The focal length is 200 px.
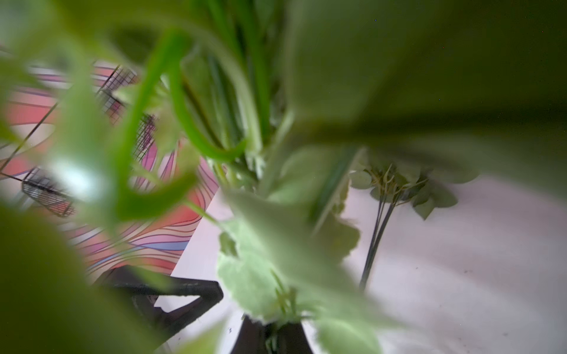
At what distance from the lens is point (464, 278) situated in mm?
255

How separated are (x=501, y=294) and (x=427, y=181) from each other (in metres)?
0.148

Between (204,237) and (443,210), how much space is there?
57.3 cm

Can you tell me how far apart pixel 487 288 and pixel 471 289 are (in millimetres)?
14

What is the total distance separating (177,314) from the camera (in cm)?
15.6

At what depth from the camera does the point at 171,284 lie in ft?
0.471

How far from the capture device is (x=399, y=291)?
28.5cm

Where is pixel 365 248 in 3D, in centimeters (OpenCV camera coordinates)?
(15.6, 11.5, 33.5)

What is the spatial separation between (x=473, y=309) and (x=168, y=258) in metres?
0.712

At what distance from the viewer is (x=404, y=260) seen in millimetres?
299

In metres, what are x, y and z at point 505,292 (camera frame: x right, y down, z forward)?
(0.272, 0.127, 0.231)

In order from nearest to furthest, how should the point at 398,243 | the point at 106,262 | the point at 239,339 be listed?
1. the point at 239,339
2. the point at 398,243
3. the point at 106,262

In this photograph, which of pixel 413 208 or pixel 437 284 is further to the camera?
pixel 413 208

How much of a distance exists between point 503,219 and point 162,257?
0.772 meters

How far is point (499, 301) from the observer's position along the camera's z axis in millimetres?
231

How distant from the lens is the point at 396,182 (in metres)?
0.323

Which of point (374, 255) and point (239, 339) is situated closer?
point (239, 339)

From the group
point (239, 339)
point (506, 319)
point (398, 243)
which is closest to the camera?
point (239, 339)

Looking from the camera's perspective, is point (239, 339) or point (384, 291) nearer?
point (239, 339)

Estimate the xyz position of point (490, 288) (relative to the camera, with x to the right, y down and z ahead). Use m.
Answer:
(0.263, 0.127, 0.239)

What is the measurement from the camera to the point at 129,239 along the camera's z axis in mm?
576

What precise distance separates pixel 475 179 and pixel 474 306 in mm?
163

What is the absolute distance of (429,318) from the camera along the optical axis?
0.838ft
